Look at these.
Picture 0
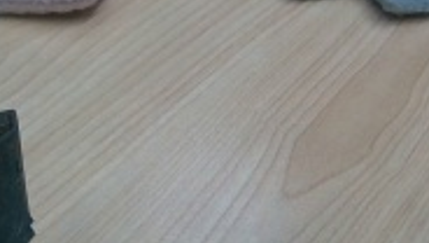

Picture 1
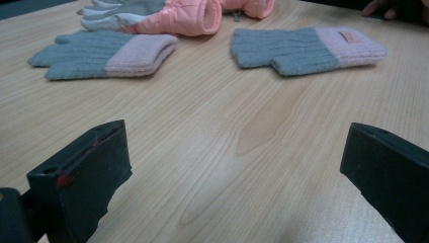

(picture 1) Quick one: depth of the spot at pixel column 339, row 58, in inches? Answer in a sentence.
The camera is 8.9 in from the spot at pixel column 339, row 58.
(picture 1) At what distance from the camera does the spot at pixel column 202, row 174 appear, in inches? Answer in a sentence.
Its depth is about 5.6 in.
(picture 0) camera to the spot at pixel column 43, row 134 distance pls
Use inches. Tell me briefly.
Roughly 7.0 in from the viewpoint.
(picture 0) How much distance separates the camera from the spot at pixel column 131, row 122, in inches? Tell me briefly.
Around 7.1 in.
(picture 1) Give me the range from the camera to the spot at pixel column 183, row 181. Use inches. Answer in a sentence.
That's 5.5 in.
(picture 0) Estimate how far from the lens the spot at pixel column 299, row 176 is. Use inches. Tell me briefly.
Around 6.3 in.
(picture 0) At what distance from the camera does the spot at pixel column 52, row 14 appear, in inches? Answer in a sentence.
It's 9.2 in away.
